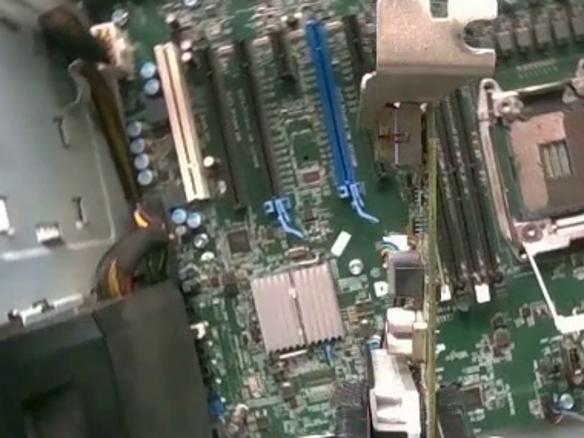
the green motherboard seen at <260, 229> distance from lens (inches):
14
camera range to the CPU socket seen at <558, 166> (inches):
13
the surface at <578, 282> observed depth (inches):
13
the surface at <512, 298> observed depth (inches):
13
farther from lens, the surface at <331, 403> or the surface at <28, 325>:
surface at <331, 403>
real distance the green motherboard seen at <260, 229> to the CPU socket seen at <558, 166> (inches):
7
